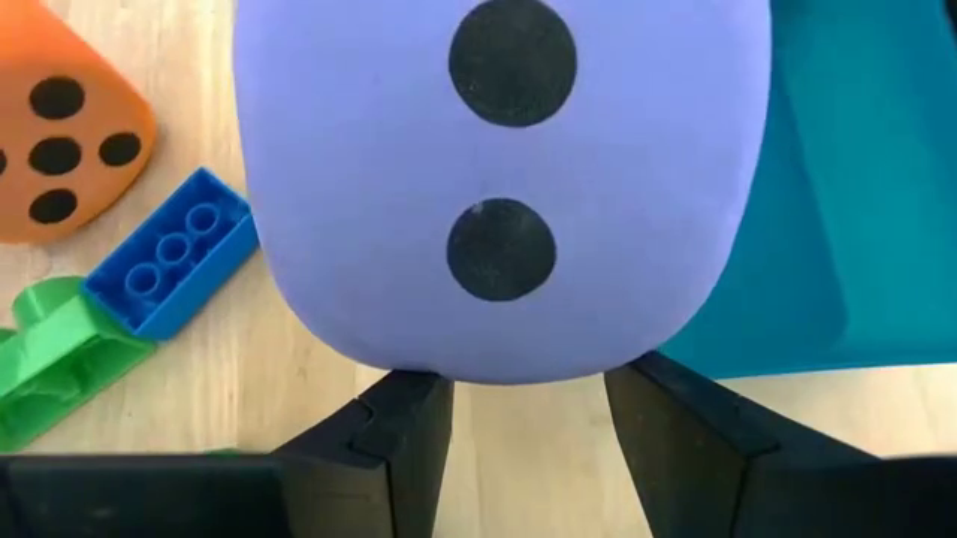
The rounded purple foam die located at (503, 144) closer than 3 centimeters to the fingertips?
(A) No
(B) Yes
(A)
